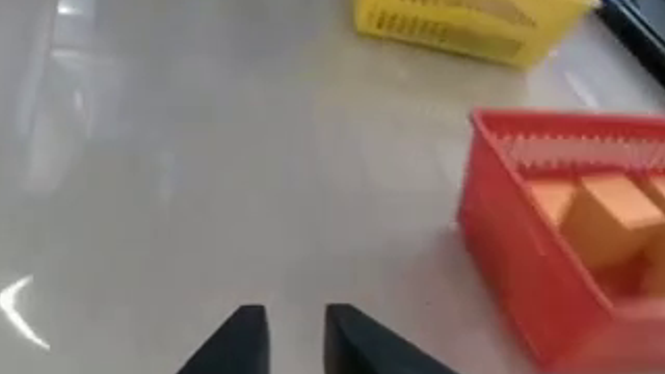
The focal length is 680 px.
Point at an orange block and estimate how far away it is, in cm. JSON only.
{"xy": [616, 221], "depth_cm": 29.7}
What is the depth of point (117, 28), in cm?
39.6
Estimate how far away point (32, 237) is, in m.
0.268
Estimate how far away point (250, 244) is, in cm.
28.8
